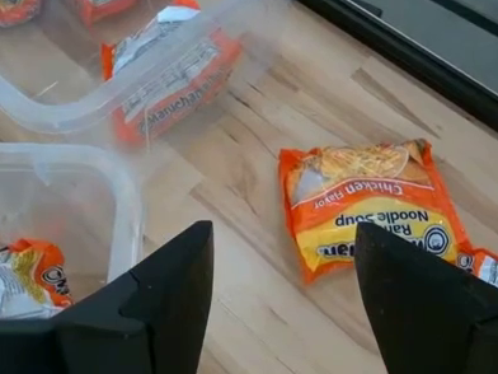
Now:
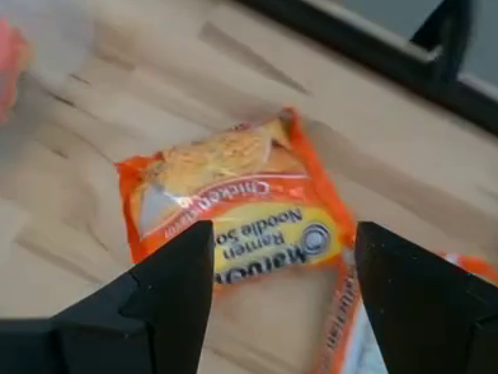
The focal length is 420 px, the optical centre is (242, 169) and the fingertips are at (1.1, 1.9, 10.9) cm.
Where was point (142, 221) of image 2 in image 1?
[297, 194]
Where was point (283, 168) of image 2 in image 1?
[416, 179]
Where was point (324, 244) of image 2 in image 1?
[443, 246]
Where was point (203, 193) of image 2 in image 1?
[350, 182]
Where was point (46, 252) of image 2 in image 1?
[210, 206]
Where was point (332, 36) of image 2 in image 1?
[463, 94]
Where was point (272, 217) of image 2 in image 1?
[404, 213]
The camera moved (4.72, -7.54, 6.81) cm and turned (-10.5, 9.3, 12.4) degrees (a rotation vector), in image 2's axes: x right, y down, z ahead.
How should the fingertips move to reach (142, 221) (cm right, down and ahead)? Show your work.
In image 1: (297, 194)
Lens distortion: small
Corrected for the turn = (297, 194) rotated by (10.5, -9.3, -12.4) degrees = (225, 112)
Shift in y = 112 − 221 = -109 px
Pixels from centre = 112 − 169 = -57 px
Depth = (focal length × move down − pixels from centre × move ahead) / shift = (420 × (-7.54) − (-57) × 6.81) / (-109) = (-3166.8 − (-388.17)) / (-109) = -2778.63 / (-109) = 25.5 cm
Right of the camera = (x − centre x) × depth / focal length = (142 − 242) × 25.5 / 420 = -6.1 cm
Down from the camera = (y − centre y) × depth / focal length = (221 − 169) × 25.5 / 420 = 3.2 cm
From the fingertips = (right, down, depth) − fingertips = (-6.1, 3.2, 25.5) − (1.1, 1.9, 10.9) = (-7.2, 1.3, 14.6) cm
Between the fingers? no
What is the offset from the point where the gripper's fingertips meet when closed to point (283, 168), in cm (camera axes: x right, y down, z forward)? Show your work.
In image 1: (416, 179)
Lens distortion: small
Corrected for the turn = (416, 179) rotated by (10.5, -9.3, -12.4) degrees = (333, 74)
Shift in y = 74 − 168 = -94 px
Pixels from centre = 74 − 169 = -95 px
Depth = (focal length × move down − pixels from centre × move ahead) / shift = (420 × (-7.54) − (-95) × 6.81) / (-94) = (-3166.8 − (-646.95)) / (-94) = -2519.85 / (-94) = 26.8 cm
Right of the camera = (x − centre x) × depth / focal length = (283 − 242) × 26.8 / 420 = 2.6 cm
Down from the camera = (y − centre y) × depth / focal length = (168 − 169) × 26.8 / 420 = -0.1 cm
From the fingertips = (right, down, depth) − fingertips = (2.6, -0.1, 26.8) − (1.1, 1.9, 10.9) = (1.5, -2.0, 15.9) cm
Between the fingers? no
